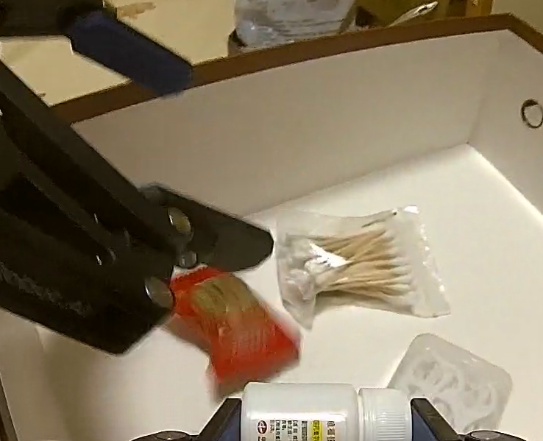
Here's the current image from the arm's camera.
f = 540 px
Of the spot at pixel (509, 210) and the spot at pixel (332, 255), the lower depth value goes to the spot at pixel (332, 255).
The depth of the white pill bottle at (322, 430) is 12 cm.
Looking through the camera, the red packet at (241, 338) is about 26 cm away.
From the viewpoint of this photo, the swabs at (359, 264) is 31 cm away.
